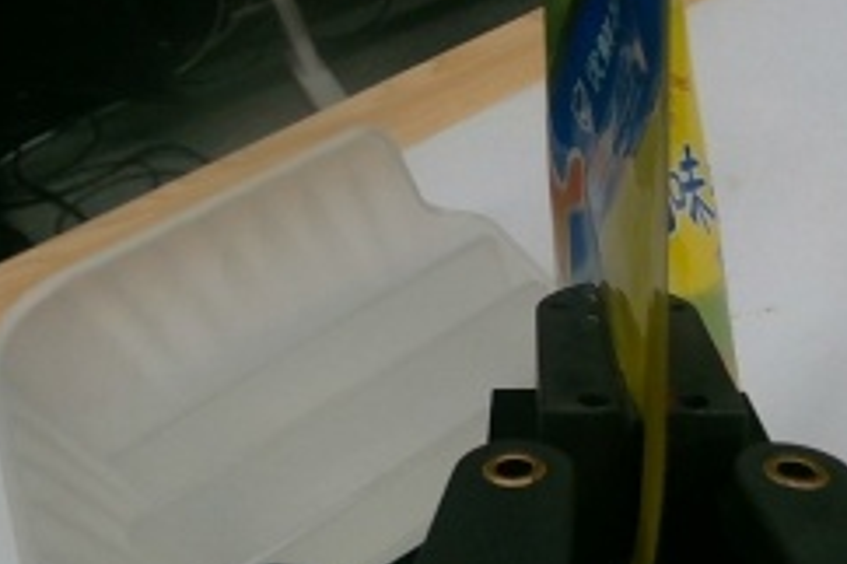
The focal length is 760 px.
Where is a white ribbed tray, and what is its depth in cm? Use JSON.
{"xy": [243, 373], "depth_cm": 25.3}
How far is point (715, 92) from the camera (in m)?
0.366
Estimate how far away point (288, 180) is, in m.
0.230
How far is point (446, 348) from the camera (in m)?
0.275
